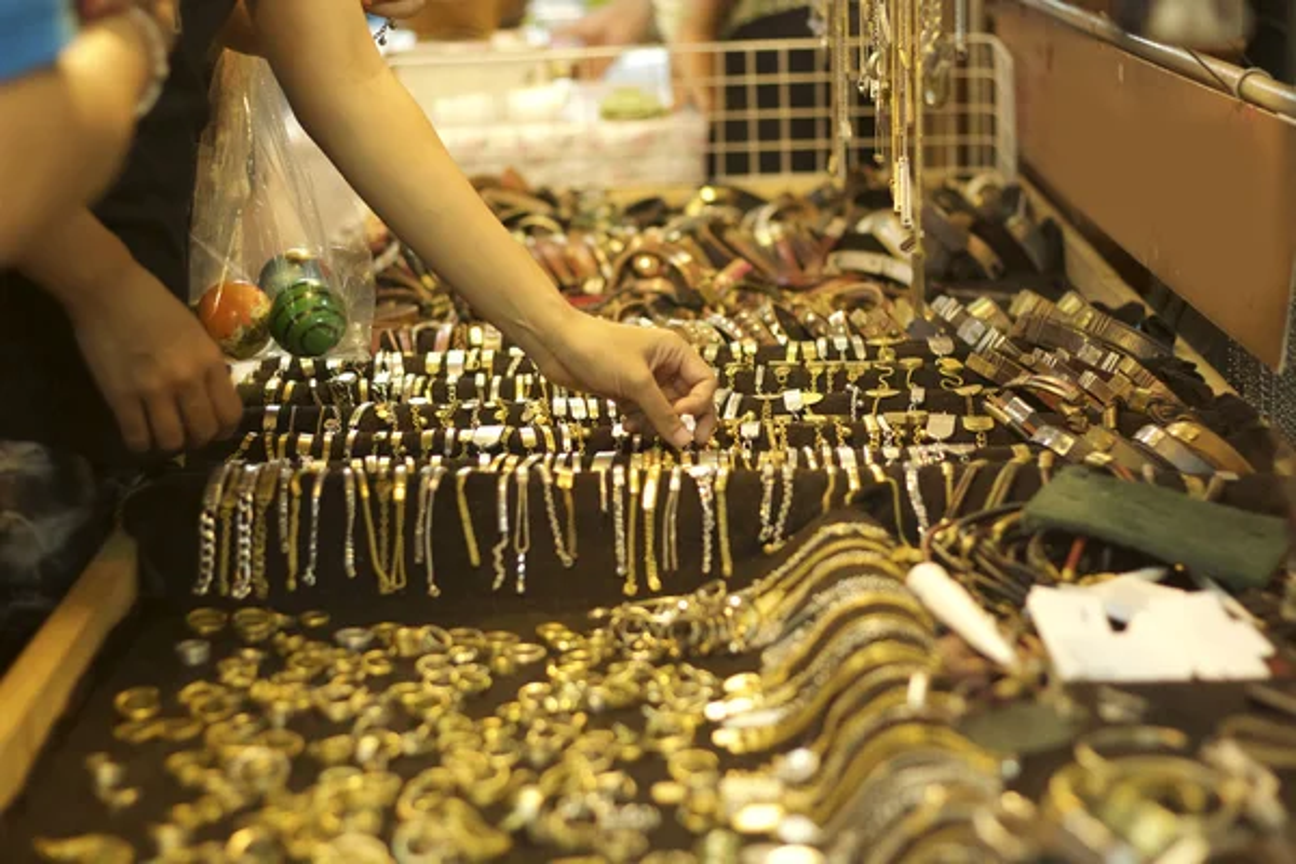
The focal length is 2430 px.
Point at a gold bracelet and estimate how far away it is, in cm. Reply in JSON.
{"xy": [651, 525], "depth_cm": 148.8}
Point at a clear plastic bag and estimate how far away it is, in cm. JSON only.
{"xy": [275, 230], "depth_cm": 193.2}
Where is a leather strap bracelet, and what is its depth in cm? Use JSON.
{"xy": [1119, 335], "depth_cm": 184.7}
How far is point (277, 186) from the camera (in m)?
1.954
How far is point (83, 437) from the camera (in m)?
1.527
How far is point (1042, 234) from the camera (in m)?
2.304
